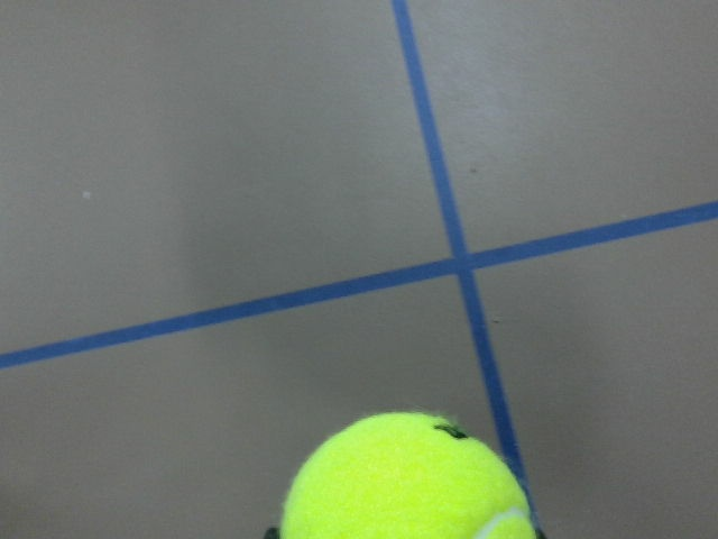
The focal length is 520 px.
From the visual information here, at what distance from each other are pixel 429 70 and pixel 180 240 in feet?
0.699

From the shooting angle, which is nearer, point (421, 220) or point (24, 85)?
point (421, 220)

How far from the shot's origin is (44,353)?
37.1 cm

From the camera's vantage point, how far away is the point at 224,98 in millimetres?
386

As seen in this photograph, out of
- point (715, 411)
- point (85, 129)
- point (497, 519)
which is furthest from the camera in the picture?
point (85, 129)

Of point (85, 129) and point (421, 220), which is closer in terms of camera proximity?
point (421, 220)

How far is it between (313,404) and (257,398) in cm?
3.8

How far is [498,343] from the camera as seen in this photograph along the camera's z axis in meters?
0.319

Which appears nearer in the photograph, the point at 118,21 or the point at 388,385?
the point at 388,385

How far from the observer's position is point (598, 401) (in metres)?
0.304

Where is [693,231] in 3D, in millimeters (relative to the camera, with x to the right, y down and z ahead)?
(202, -22, 312)

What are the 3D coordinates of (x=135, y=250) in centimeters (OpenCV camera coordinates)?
(-16.2, -1.2, 37.4)

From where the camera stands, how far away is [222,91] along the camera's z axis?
0.388m

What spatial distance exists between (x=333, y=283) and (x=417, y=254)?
5.9 cm

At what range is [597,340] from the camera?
0.310 metres

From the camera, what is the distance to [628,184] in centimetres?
32.4

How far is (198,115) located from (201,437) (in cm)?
23.1

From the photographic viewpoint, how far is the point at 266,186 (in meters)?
0.366

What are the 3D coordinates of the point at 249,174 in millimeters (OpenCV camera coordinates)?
(-78, -67, 370)

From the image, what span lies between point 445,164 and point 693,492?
0.788 feet

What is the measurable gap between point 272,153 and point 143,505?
0.253 m

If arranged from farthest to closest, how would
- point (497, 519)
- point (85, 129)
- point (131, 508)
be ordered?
point (85, 129) → point (131, 508) → point (497, 519)

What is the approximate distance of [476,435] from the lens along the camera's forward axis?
312mm
